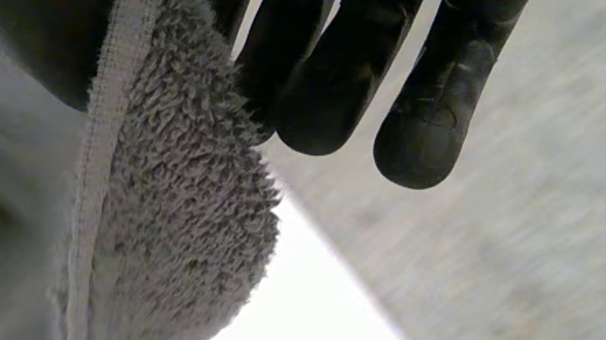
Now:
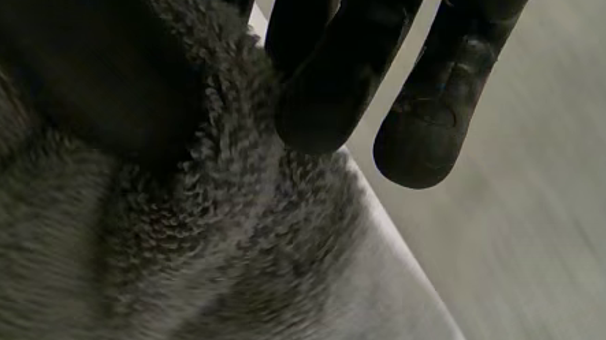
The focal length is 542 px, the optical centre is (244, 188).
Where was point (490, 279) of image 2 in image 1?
[330, 180]
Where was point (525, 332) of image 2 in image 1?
[362, 219]
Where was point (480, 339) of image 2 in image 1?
[329, 231]
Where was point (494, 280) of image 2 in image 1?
[333, 180]
